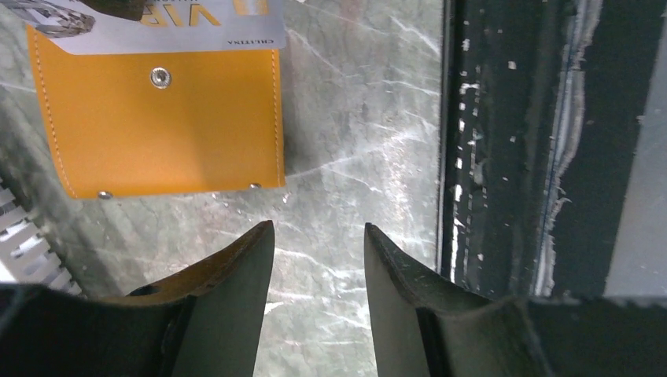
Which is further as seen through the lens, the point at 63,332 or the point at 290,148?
the point at 290,148

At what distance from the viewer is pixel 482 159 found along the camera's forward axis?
0.654ft

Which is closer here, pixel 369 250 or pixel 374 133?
pixel 369 250

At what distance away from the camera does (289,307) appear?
0.704ft

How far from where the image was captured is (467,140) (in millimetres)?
195

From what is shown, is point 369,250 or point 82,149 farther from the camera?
point 82,149

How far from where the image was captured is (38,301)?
1.36 inches

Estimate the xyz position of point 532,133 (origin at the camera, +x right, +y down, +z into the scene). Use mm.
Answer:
(117, -34, 197)

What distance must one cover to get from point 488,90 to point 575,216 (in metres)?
0.106

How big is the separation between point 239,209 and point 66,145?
3.31 inches

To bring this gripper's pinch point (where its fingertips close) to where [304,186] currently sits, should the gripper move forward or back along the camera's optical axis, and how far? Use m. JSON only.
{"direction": "forward", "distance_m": 0.041}

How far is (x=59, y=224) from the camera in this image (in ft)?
0.581

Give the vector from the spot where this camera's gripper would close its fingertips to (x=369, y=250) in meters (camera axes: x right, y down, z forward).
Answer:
(0.020, 0.005, -0.019)

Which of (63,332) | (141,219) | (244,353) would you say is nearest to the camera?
(63,332)

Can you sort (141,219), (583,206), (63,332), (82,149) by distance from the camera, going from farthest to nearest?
(583,206), (141,219), (82,149), (63,332)

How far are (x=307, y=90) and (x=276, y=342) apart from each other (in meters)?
0.160

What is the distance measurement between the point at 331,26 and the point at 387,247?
4.53 inches

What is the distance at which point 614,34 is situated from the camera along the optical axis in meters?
0.182

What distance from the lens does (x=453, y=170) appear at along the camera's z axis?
0.200 meters

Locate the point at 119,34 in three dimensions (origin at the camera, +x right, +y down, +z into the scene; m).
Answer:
(-0.077, -0.057, 0.122)

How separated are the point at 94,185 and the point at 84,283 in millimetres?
67

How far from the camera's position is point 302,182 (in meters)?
0.189

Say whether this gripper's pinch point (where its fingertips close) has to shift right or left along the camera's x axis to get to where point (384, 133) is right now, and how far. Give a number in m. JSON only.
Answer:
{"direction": "right", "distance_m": 0.034}

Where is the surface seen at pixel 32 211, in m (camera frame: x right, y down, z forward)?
(-0.155, 0.011, 0.173)

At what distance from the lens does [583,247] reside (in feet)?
0.744

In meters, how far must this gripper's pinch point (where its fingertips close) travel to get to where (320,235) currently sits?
0.053

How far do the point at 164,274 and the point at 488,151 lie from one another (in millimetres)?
202
